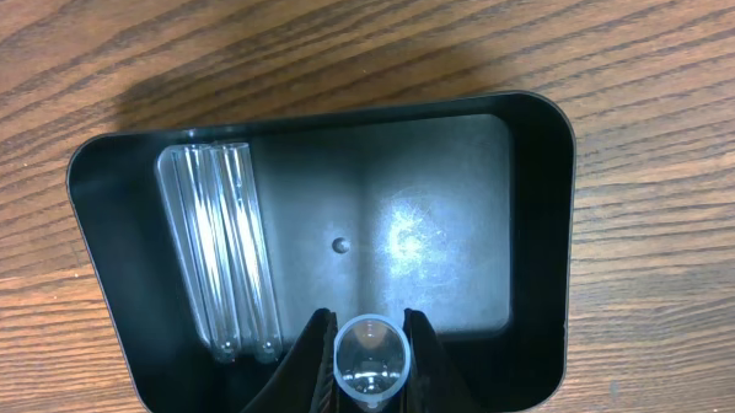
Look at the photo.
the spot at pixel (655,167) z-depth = 7 inches
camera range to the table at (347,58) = 7 inches
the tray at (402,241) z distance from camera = 7 inches
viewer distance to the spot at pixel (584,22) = 6 inches
